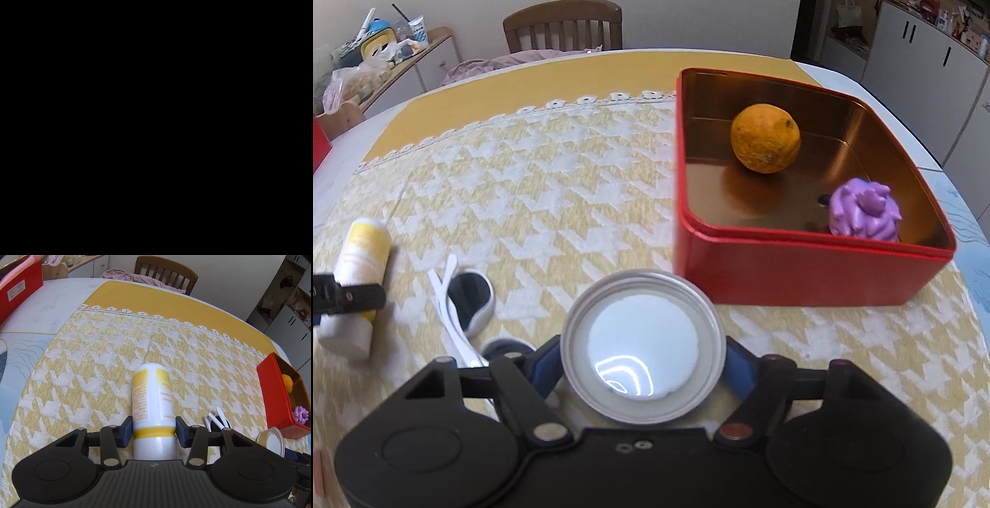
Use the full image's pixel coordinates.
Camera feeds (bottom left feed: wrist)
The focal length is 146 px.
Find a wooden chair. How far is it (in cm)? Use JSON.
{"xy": [168, 265], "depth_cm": 72.8}
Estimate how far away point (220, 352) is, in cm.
28.7
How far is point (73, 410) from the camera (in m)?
0.158
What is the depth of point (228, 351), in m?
0.299
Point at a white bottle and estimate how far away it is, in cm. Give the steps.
Location: (151, 395)
Opposite edges: (132, 412), (173, 411)
Span in pixels = sqrt((173 - 132)**2 + (412 - 411)**2) = 41 px
Physical span ~ 4.1 cm
Depth = focal length * physical span / span in pixels = 146 * 4.1 / 41 = 14.6 cm
